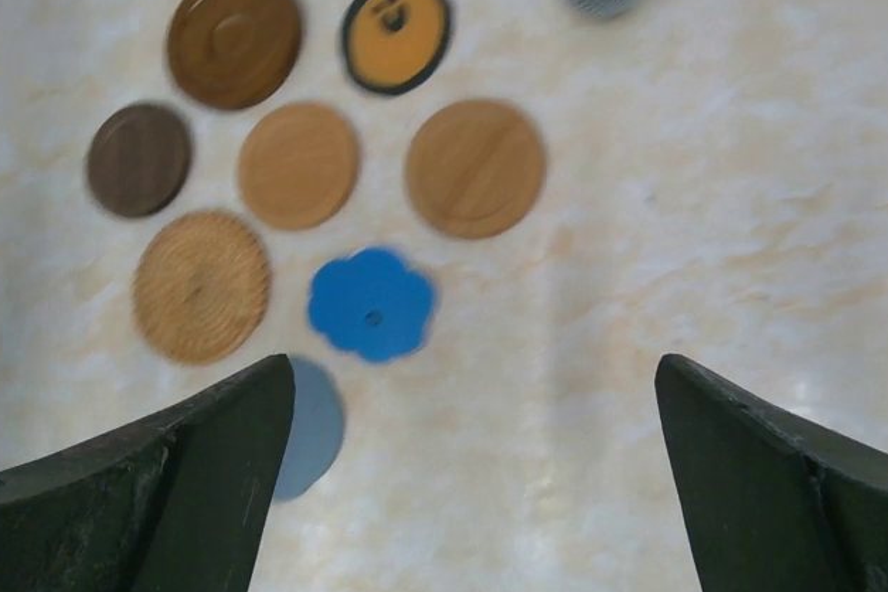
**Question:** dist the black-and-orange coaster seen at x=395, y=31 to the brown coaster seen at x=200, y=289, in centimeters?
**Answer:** 22.1 centimeters

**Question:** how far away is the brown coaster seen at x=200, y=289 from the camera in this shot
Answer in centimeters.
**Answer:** 41.7 centimeters

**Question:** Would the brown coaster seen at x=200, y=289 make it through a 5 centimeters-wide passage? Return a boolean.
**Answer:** false

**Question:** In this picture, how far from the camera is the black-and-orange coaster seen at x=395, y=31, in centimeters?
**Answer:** 41.5 centimeters

